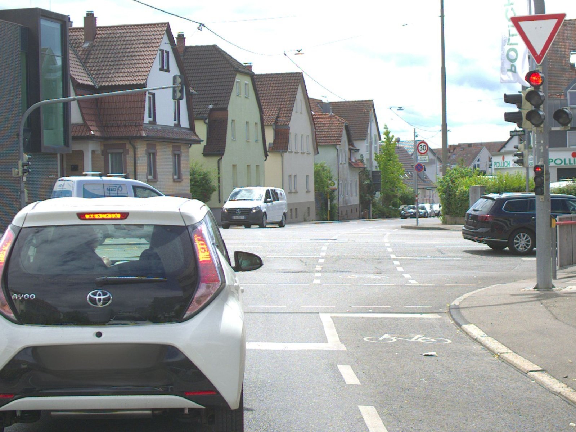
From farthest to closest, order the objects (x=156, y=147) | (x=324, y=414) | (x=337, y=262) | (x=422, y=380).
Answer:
1. (x=156, y=147)
2. (x=337, y=262)
3. (x=422, y=380)
4. (x=324, y=414)

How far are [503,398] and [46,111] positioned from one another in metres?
46.1

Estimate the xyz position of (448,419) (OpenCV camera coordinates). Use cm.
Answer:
(111, 140, 854)

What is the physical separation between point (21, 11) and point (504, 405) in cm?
4747

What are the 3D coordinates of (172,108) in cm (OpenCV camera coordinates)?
(-628, -577, 6681)

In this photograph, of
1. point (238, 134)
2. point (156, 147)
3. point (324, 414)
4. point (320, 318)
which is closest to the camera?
point (324, 414)

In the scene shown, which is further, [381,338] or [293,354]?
[381,338]

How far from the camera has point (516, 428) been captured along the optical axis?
326 inches

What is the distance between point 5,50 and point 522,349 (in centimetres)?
4196

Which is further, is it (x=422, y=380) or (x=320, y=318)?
(x=320, y=318)

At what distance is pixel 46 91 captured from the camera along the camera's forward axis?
53.5 m

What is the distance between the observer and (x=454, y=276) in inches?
915

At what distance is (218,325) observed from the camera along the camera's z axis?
6764 mm

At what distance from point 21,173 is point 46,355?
46.1 m

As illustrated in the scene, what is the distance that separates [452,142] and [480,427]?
2042 inches

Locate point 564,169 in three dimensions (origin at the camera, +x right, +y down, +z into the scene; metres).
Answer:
(12.45, -2.09, 55.64)

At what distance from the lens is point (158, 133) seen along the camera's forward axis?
209 ft

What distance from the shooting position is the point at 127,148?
64.2 meters

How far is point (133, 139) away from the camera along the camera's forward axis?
6387 centimetres

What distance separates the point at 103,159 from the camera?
64.4 m

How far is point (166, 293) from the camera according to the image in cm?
679

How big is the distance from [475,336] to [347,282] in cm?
791
